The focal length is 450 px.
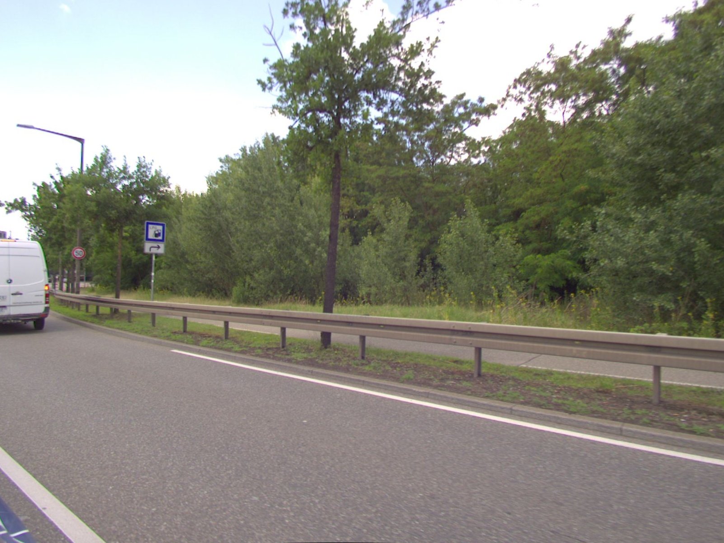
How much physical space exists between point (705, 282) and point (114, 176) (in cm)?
1730

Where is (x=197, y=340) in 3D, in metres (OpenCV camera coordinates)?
(-3.77, 1.54, 10.19)

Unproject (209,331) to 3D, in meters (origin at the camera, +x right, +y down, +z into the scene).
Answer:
(-4.11, 1.56, 12.00)

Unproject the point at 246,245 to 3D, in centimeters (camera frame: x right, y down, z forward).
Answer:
(-576, -126, 2232)

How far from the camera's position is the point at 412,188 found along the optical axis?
26529mm

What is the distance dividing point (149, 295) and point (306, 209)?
2132 cm

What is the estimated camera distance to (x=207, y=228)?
2129 centimetres

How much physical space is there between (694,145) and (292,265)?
50.4 feet

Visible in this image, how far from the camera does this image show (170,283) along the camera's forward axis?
99.1 ft

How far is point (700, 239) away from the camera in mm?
10019

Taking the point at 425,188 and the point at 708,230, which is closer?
the point at 708,230

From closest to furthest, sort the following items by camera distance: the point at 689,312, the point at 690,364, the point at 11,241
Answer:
the point at 690,364 < the point at 689,312 < the point at 11,241

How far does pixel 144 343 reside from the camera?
10.4 metres

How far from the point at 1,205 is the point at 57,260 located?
705 inches

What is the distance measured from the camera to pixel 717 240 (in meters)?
9.60

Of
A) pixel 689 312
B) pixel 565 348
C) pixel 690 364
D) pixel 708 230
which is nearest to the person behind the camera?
pixel 690 364

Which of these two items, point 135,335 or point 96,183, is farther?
point 96,183

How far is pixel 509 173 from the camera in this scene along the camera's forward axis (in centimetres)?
2391

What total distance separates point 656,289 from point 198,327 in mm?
11570

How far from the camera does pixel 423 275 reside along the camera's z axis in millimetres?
19488

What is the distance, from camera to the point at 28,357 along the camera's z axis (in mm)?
8588

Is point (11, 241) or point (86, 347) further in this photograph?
point (11, 241)

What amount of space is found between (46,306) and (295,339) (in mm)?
6724
